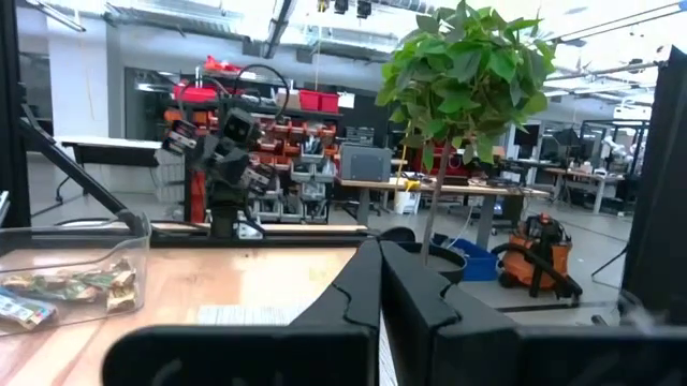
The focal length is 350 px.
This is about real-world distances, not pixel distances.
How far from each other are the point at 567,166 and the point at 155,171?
476.6 centimetres

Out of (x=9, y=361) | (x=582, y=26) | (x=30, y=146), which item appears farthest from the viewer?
(x=582, y=26)

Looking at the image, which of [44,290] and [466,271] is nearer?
[44,290]

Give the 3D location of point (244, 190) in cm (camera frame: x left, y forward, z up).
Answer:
(17.3, 59.3, 0.7)

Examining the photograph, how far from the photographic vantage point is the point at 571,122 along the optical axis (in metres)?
4.805

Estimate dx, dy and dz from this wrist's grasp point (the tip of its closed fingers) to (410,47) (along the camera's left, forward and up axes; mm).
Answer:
(-67, 301, 192)

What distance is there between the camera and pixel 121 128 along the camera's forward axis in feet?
14.955

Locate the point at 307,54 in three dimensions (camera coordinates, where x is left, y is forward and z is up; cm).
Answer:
(52.1, 478.4, 193.5)

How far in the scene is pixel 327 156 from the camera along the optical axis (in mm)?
2314

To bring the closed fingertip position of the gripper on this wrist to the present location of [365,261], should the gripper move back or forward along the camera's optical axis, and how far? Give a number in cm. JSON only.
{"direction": "back", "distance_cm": 2.1}

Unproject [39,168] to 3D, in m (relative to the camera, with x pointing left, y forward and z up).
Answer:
(2.877, 3.228, 0.238)

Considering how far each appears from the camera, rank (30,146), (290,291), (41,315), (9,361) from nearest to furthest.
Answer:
(9,361) → (41,315) → (290,291) → (30,146)

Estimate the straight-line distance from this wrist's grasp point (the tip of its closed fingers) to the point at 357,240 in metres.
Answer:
0.704

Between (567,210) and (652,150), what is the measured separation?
13.112 ft

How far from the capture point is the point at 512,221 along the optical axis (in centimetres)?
347.3

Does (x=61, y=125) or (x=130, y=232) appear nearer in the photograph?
(x=130, y=232)

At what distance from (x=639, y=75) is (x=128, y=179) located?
249.99 inches

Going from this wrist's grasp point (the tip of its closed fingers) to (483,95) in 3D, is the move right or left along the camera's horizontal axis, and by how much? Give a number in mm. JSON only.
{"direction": "right", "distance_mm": 147}

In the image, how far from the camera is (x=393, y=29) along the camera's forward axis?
467.9 centimetres

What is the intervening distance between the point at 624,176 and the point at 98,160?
617.6 centimetres

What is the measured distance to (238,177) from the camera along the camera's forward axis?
1.894ft

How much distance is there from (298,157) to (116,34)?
12.634ft

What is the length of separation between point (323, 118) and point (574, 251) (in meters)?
2.911

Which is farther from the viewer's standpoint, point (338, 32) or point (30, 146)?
point (338, 32)

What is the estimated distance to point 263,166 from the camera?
0.599m

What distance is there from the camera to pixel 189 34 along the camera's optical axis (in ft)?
15.104

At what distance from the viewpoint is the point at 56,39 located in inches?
164.29
